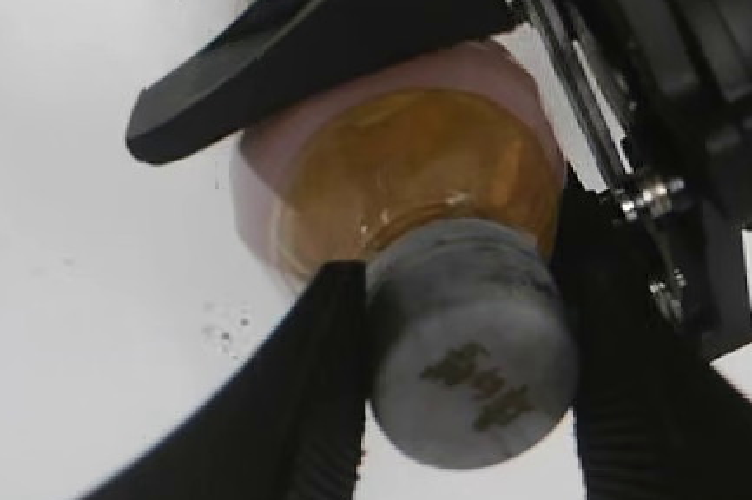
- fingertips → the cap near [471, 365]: 16 mm
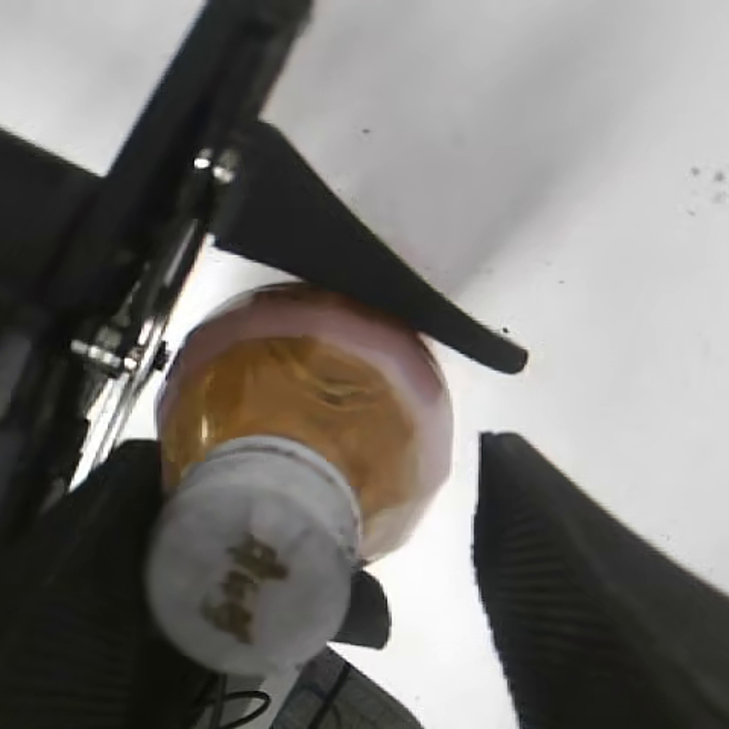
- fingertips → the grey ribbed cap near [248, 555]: 26 mm
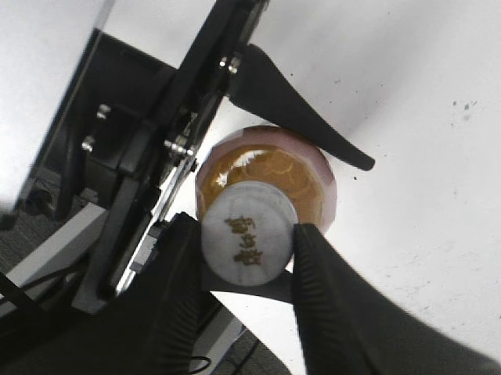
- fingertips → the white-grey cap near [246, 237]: 16 mm
